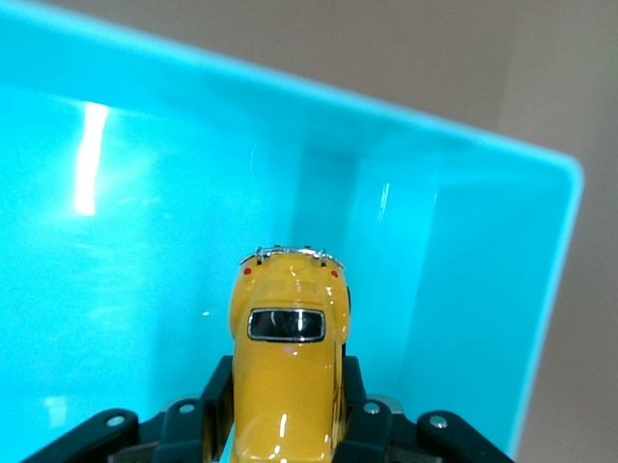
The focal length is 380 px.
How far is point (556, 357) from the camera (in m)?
0.34
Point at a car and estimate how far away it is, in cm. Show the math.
Pixel: (291, 296)
Edges: (234, 354), (344, 354)
Apparent span = 344 - 234 = 110 px
True span ≈ 3.9 cm
Depth = focal length * true span / apparent span = 380 * 3.9 / 110 = 13.5 cm
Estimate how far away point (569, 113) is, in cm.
30.5
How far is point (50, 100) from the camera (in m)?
0.19
